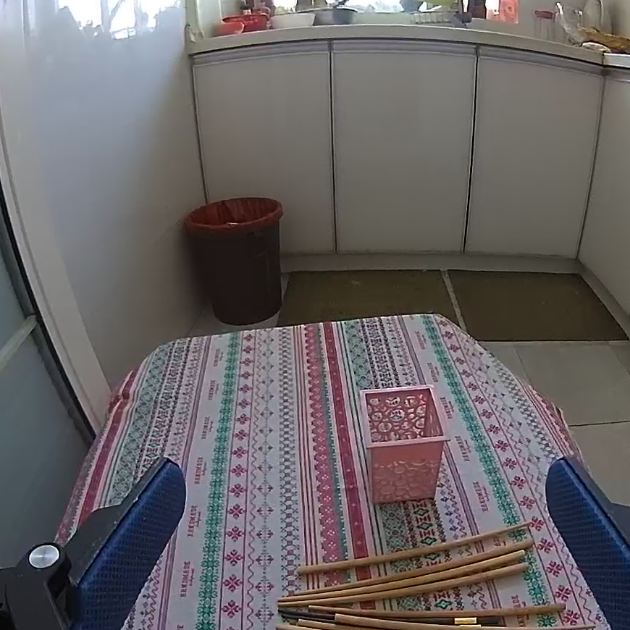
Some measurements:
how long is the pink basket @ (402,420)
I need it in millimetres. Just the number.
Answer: 118
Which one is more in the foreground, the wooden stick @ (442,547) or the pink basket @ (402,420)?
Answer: wooden stick
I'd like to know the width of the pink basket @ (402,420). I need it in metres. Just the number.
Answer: 0.071
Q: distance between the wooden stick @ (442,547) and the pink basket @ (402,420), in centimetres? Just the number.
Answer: 13.9
